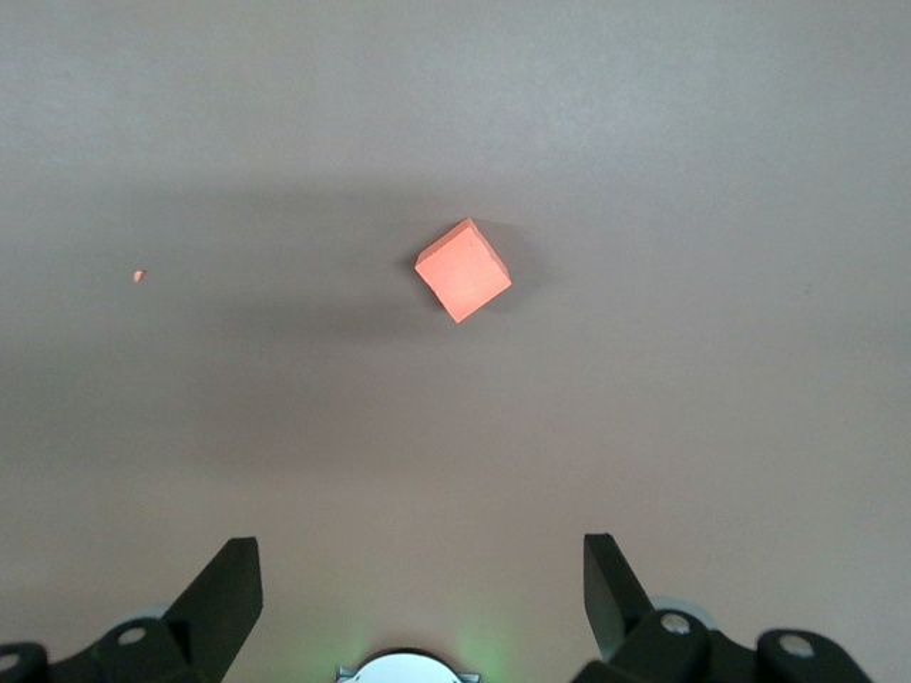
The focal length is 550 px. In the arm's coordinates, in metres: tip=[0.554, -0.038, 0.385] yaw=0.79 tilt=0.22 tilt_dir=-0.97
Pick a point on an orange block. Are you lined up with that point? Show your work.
Orange block: at (460, 266)
Spot straight below the gripper: (458, 285)
Error right in the picture ≈ 0.001 m
Error up in the picture ≈ 0.016 m
Picture right, in the arm's axes = (cos(yaw), sin(yaw)) = (cos(0.79), sin(0.79)) = (0.704, 0.710)
Picture up, in the arm's axes = (-sin(yaw), cos(yaw)) = (-0.710, 0.704)
Move = error right · picture right + error up · picture up = 0.001 · (0.704, 0.710) + 0.016 · (-0.710, 0.704) = (-0.011, 0.012) m
Goal = tip + move = (0.554, -0.038) + (-0.011, 0.012) = (0.543, -0.026) m
Length of the move = √((-0.011)² + 0.012²) = 0.016 m
Lined up (within 0.02 m)? 0.016 < 0.02, so yes
